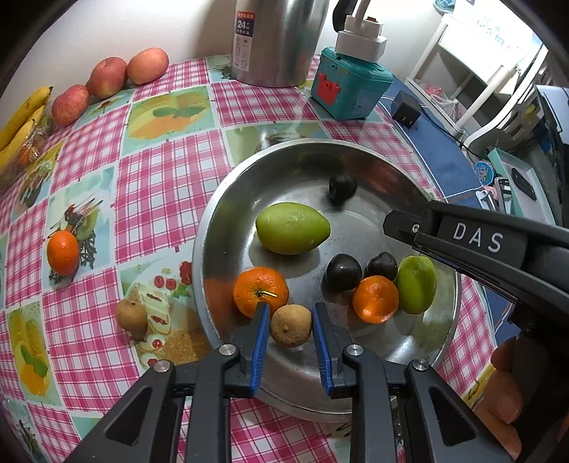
Measured from the camera, pixel (335, 71) is 0.188m away.
Measured from the camera, pixel (334, 411) is 0.113m away.
Measured from the camera, pixel (175, 250) is 0.158m away.
Measured from the camera, pixel (318, 373) is 0.147m away.
Measured from the camera, pixel (398, 110) is 0.263m away.
Measured from the camera, pixel (213, 315) is 0.121m away.
